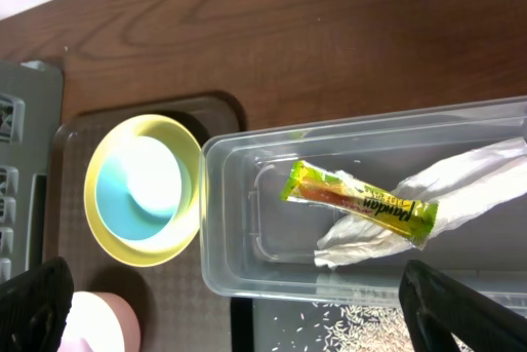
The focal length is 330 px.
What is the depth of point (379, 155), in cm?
32.3
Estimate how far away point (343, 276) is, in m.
0.301
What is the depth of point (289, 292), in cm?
25.5
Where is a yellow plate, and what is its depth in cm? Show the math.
Position in the image: (156, 126)
Edge pixels: (141, 116), (141, 266)
Size in pixels = 266 - 116 = 150 px
Actual size ≈ 18.5 cm
Distance from the camera = focal length * actual size / size in pixels = 330 * 18.5 / 150 = 40.7 cm
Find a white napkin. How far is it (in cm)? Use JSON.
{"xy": [484, 177], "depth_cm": 27.3}
